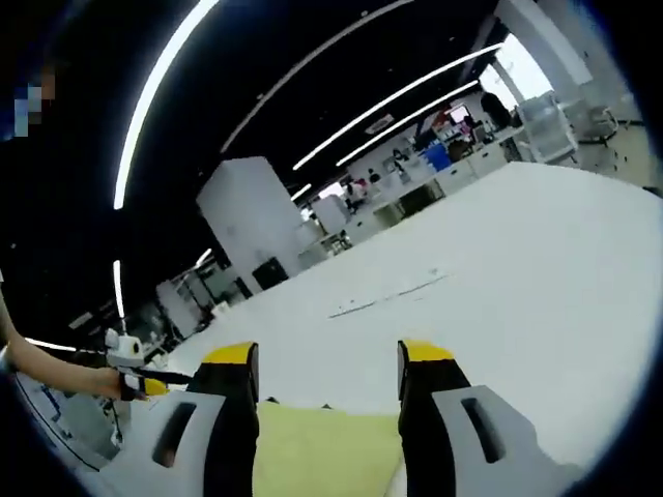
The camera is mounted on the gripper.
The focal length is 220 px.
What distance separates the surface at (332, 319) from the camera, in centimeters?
Roughly 48.3 cm.

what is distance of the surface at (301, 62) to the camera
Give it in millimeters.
It's about 1926 mm away.

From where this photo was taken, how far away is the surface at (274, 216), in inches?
128.1 in or so.

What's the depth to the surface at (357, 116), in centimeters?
Roughly 424.9 cm.

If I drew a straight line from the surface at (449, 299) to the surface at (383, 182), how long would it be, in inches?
Around 83.3 in, point to point.

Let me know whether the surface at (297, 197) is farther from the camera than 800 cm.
Nope

